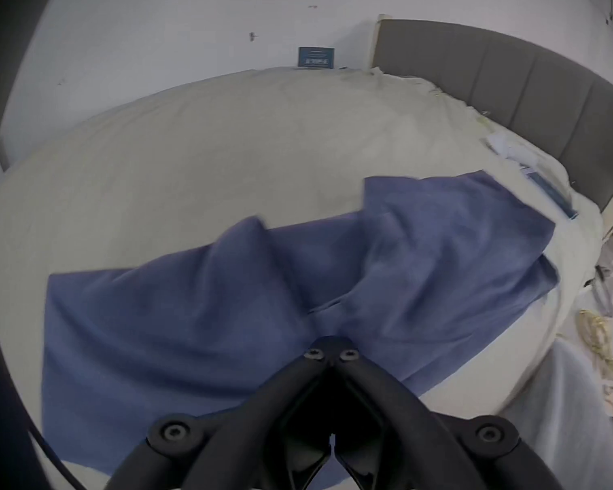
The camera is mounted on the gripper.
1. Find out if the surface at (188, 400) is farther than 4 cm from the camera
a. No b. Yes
b
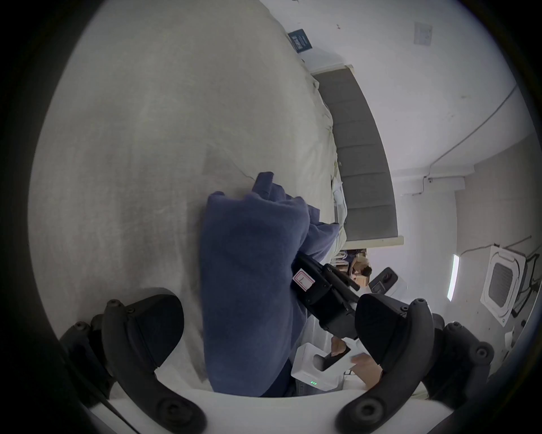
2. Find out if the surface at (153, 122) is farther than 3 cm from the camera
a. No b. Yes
b
